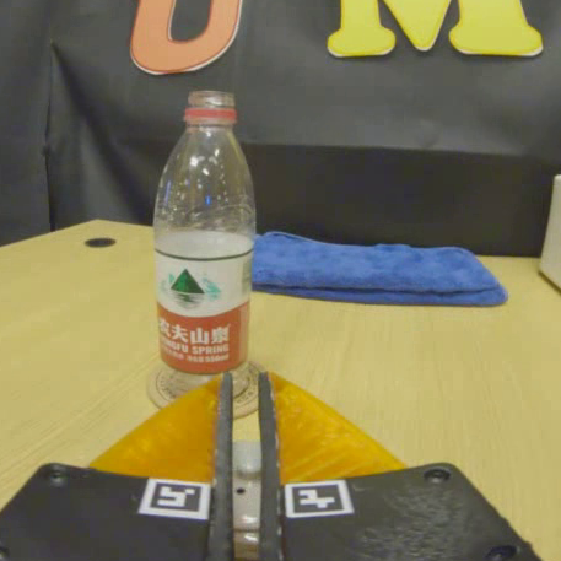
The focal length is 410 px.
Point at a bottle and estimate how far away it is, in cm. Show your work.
Pixel: (205, 210)
Opposite edges: (155, 241), (253, 241)
Size in the image = 253 - 155 = 98 px
Physical size ~ 5.8 cm
Depth = focal length * physical size / size in the image = 410 * 5.8 / 98 = 24.3 cm
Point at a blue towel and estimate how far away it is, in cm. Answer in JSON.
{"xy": [379, 275], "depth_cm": 45.6}
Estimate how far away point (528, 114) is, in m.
0.470
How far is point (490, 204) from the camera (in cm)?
55.2
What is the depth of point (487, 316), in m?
0.372
